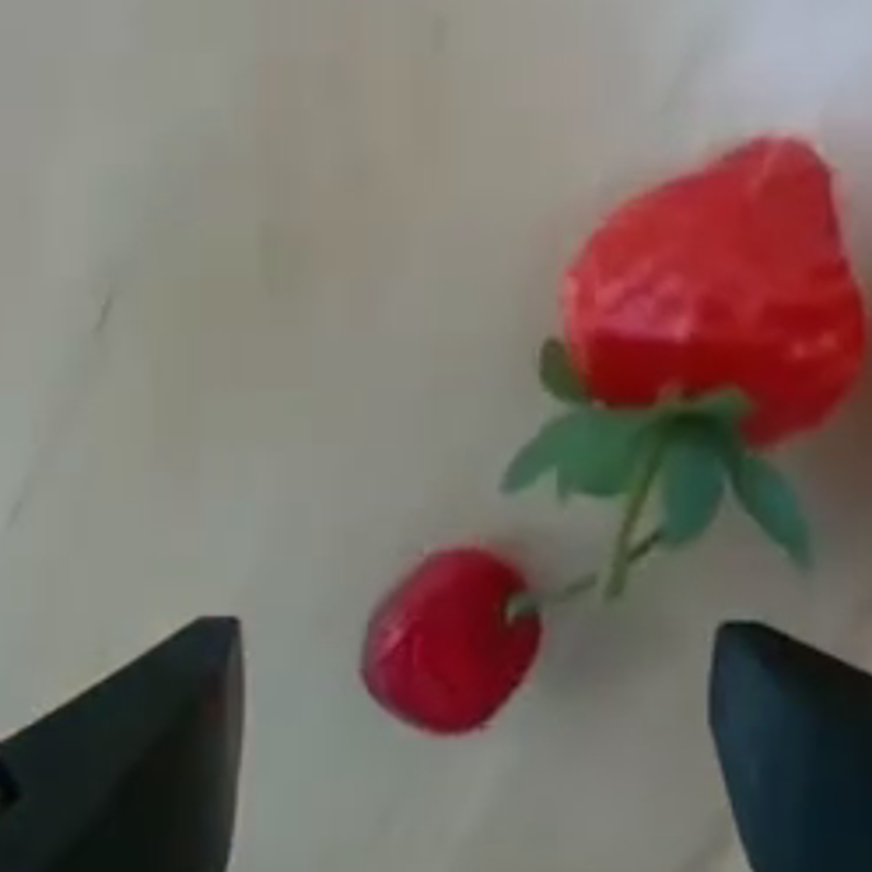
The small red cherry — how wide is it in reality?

I'd put it at 21 mm.

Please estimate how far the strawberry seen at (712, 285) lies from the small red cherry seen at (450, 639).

Estimated: 55 mm.

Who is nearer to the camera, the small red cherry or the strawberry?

Closer: the strawberry

